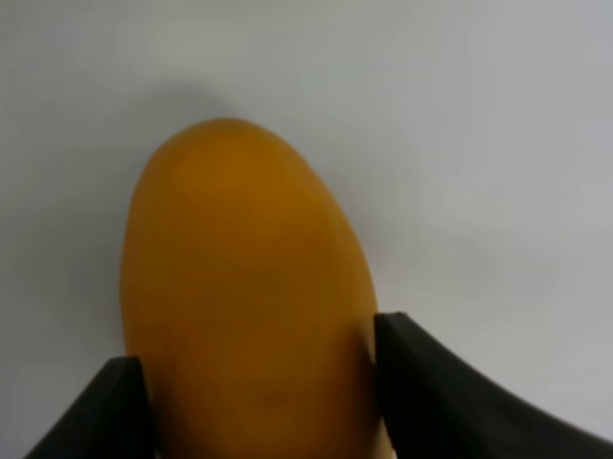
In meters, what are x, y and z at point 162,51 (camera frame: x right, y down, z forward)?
(-0.043, -0.055, 0.176)

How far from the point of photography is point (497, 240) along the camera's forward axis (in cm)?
17.3

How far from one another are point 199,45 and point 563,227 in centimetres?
12.1

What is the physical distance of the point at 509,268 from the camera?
0.174 meters

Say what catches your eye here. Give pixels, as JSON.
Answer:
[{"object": "fruit", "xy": [244, 288]}]

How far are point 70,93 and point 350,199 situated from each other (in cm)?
9.0

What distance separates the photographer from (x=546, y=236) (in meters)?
0.172

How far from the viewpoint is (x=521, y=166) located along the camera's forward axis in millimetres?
173

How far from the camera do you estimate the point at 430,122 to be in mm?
175

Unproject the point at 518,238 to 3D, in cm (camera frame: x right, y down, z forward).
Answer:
(6.4, 0.2, 17.3)

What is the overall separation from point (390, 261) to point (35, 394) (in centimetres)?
11.1

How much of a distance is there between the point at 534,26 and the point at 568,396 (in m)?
0.112

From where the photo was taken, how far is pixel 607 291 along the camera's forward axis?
0.170 metres

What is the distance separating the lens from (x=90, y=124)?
0.574ft

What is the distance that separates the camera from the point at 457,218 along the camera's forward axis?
6.80 inches
